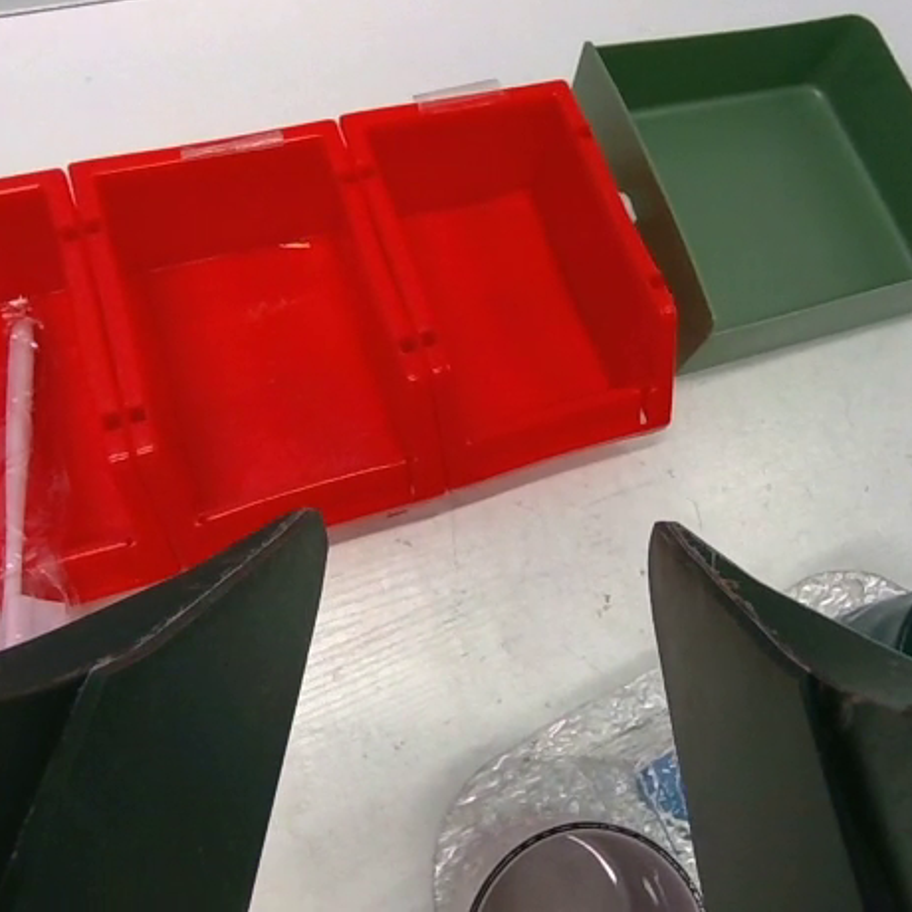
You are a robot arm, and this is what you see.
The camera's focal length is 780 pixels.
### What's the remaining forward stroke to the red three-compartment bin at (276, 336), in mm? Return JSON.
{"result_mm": 217}

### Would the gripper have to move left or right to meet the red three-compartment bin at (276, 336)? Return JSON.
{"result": "left"}

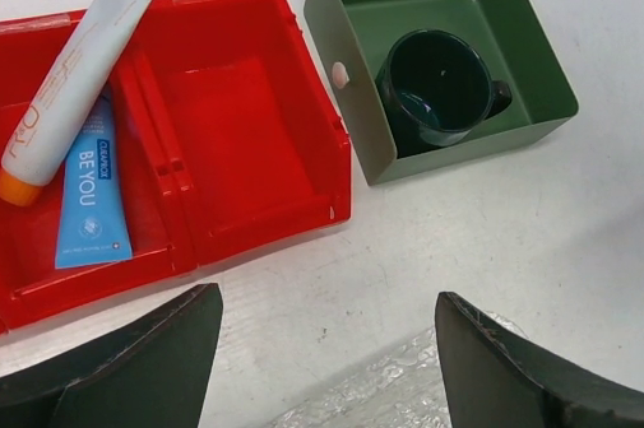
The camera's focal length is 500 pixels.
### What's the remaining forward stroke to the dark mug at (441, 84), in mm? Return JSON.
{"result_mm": 292}

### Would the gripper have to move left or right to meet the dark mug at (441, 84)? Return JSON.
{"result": "right"}

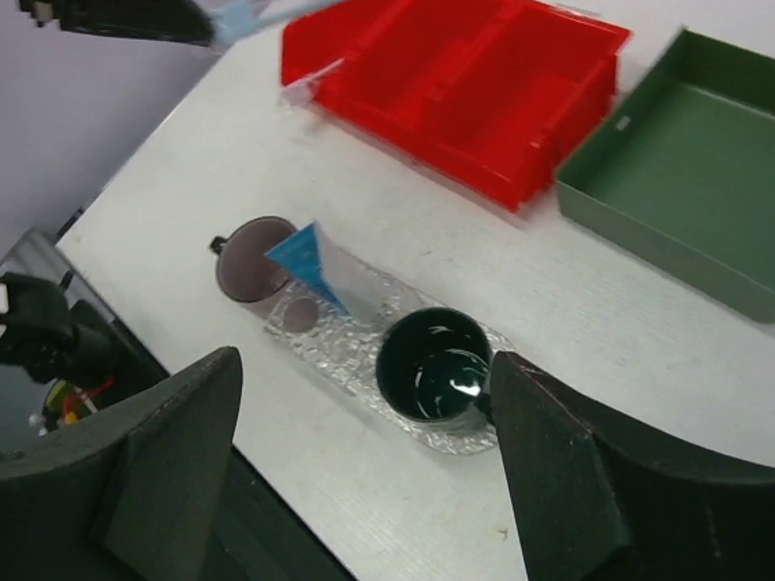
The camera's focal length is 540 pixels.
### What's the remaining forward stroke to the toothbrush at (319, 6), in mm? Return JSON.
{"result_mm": 293}

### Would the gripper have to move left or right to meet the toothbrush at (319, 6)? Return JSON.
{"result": "left"}

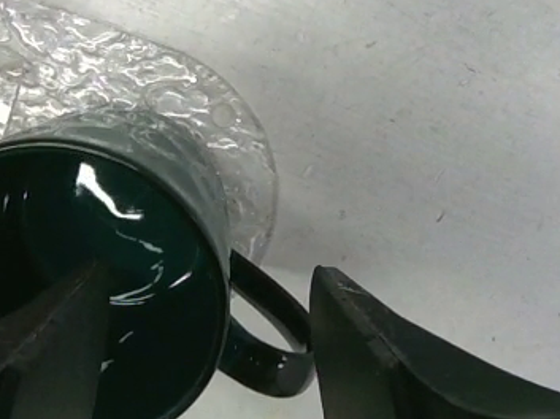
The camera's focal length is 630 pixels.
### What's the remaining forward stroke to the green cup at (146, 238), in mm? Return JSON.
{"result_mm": 62}

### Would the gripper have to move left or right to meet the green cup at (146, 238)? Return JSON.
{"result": "left"}

